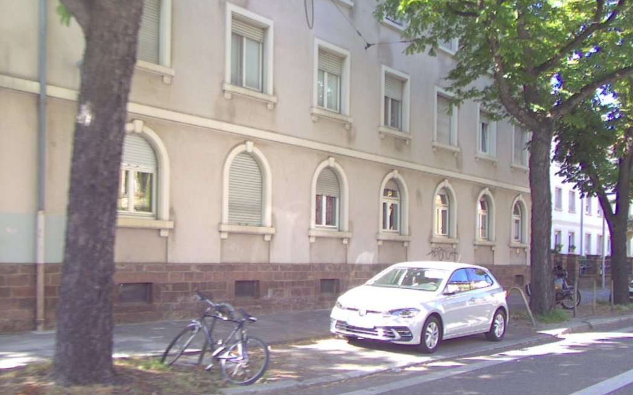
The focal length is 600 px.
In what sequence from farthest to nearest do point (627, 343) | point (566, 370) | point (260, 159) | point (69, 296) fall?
1. point (260, 159)
2. point (627, 343)
3. point (566, 370)
4. point (69, 296)

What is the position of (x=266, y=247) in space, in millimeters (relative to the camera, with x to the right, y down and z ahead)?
(-1179, 1129, 14115)

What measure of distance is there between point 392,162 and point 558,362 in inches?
377

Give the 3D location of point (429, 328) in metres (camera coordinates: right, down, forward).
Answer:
(1.77, 2.02, 9.86)

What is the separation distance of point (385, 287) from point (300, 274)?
4535 mm

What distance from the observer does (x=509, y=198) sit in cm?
2456

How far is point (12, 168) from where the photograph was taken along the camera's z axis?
30.7 feet

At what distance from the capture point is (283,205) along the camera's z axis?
14.6 m

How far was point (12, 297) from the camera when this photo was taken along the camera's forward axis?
9134 millimetres

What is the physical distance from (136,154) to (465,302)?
21.7 ft

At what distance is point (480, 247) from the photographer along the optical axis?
74.1 feet

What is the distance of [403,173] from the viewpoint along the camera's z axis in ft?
61.5

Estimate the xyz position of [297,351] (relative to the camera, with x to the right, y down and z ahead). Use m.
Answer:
(-0.29, 2.30, 9.25)

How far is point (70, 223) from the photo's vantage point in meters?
5.74

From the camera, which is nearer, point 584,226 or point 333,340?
point 333,340

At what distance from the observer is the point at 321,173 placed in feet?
52.5

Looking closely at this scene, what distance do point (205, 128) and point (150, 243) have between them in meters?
2.76

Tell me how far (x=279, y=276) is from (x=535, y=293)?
20.2ft

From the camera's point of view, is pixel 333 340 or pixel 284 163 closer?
pixel 333 340

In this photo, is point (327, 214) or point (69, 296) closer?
point (69, 296)

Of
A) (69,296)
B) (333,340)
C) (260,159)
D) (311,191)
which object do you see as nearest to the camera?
(69,296)

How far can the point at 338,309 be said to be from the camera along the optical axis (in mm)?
10364

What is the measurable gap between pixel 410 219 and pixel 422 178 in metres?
1.43
